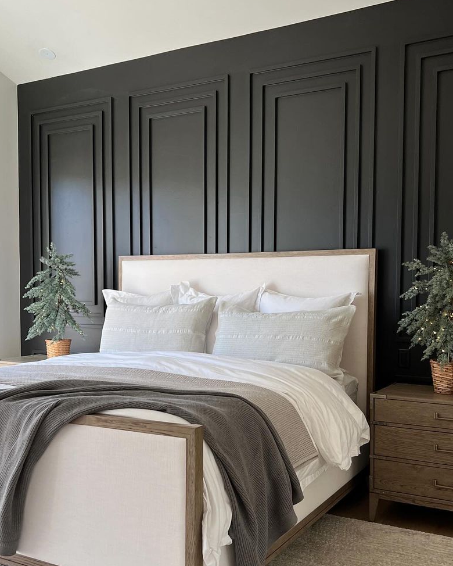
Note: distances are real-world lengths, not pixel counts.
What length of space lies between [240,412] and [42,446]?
0.68 meters

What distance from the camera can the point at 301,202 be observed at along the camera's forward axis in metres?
4.01

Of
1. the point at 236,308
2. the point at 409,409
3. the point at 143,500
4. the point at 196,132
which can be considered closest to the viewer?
the point at 143,500

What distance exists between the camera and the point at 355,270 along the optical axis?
368 centimetres

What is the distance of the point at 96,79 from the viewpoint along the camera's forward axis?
485cm

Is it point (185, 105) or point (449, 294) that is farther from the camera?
point (185, 105)

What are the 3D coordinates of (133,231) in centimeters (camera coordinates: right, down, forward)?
(-69, -38, 468)

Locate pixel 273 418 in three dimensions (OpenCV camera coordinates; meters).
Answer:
(0.18, 0.52, 2.36)

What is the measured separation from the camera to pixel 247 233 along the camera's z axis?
13.8 feet

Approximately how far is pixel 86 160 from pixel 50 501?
334 centimetres

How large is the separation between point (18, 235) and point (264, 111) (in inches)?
93.0

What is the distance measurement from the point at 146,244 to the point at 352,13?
2.05 metres

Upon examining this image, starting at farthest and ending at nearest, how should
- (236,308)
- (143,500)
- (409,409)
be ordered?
(236,308) > (409,409) > (143,500)

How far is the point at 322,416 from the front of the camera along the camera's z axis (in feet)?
8.95

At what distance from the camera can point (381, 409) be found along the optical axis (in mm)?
3096

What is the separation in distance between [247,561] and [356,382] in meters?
1.69

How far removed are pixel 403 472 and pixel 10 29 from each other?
3962 millimetres

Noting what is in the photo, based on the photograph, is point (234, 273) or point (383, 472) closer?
point (383, 472)

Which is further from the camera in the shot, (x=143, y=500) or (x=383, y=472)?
(x=383, y=472)

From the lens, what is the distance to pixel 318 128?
3.95 metres

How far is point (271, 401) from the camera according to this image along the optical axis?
8.05 feet

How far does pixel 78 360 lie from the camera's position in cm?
348

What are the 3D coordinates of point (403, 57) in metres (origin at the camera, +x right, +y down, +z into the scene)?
(1.02, -1.29, 3.68)
